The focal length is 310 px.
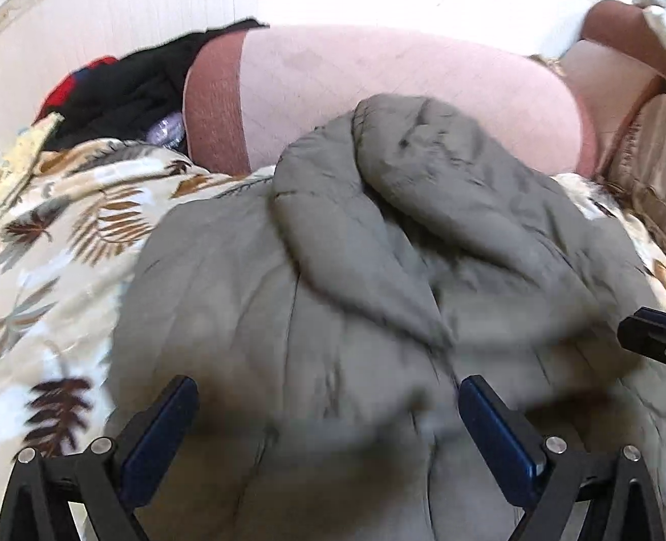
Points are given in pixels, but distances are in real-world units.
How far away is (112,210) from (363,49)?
0.418 meters

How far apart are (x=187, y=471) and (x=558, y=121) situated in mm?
704

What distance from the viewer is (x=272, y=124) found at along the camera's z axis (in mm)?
400

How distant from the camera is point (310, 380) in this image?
138 millimetres

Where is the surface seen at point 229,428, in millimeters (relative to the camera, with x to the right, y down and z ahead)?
(-55, 83, 144)

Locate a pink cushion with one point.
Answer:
(382, 89)

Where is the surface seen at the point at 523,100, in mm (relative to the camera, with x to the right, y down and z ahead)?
(330, -301, 412)

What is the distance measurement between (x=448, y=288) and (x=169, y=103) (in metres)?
0.527

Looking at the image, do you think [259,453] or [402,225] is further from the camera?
[402,225]

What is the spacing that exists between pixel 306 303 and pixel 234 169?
349 millimetres

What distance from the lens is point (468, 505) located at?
0.119 meters

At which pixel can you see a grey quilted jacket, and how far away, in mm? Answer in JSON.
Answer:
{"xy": [382, 303], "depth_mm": 149}

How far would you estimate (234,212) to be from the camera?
21.8cm

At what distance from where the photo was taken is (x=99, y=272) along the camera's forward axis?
239mm

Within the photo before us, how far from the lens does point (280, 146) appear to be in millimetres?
418

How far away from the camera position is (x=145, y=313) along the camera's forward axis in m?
0.162

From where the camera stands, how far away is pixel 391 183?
190mm

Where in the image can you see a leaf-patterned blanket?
[41,272]

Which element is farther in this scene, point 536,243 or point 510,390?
point 536,243

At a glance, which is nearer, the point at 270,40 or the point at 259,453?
the point at 259,453
